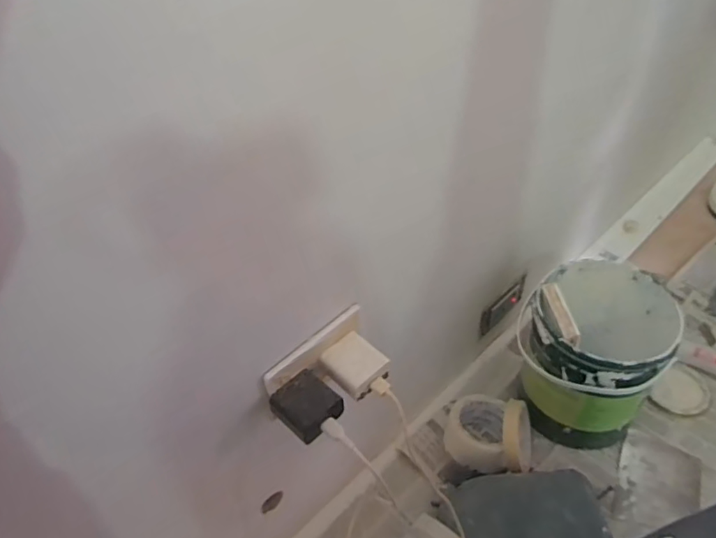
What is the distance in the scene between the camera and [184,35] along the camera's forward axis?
308 mm

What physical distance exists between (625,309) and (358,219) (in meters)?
0.50

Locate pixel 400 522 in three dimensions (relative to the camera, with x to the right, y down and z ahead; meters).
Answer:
(0.057, 0.340, 0.723)

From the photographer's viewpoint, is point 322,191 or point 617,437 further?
point 617,437

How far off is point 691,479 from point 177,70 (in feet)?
2.71

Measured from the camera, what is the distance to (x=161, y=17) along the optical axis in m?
0.29

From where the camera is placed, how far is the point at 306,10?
0.36 meters

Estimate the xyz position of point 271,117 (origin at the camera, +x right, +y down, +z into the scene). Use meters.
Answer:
(-0.059, -0.103, 0.367)

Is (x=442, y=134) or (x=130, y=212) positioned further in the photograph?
(x=442, y=134)

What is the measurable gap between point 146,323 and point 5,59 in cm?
19.0

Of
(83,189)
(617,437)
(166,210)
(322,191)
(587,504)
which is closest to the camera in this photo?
(83,189)

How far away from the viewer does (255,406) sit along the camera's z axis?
50.7 centimetres

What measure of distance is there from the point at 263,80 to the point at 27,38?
0.477 ft

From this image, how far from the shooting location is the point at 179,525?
519 millimetres

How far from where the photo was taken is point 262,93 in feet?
1.17

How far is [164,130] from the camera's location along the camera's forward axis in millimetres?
309

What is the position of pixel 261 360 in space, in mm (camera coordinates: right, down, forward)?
(-86, 81, 478)

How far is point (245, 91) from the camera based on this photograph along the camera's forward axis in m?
0.35

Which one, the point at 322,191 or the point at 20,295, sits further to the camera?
the point at 322,191

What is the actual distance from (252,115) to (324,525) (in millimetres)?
584

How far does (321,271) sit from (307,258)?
0.107ft

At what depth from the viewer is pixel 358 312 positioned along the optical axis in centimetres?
55.4

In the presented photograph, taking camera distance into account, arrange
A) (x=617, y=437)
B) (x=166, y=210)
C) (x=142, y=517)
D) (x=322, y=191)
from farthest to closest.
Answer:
(x=617, y=437), (x=142, y=517), (x=322, y=191), (x=166, y=210)
